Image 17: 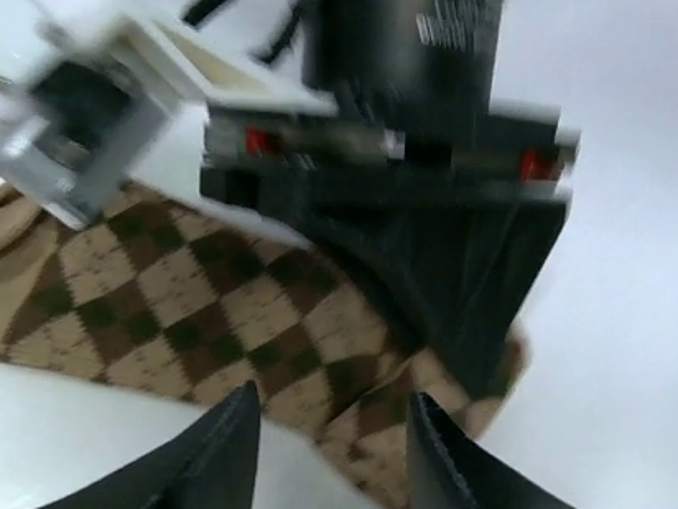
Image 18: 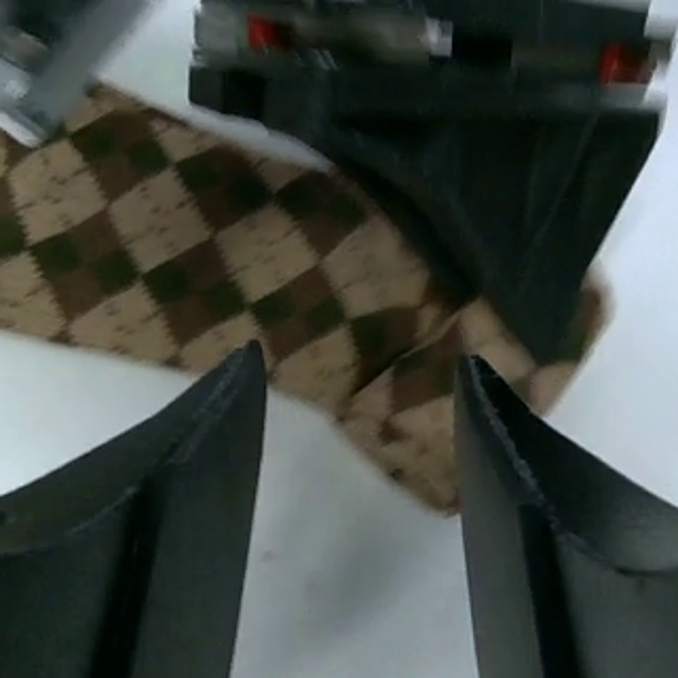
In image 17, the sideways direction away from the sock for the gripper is right.
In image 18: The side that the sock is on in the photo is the left.
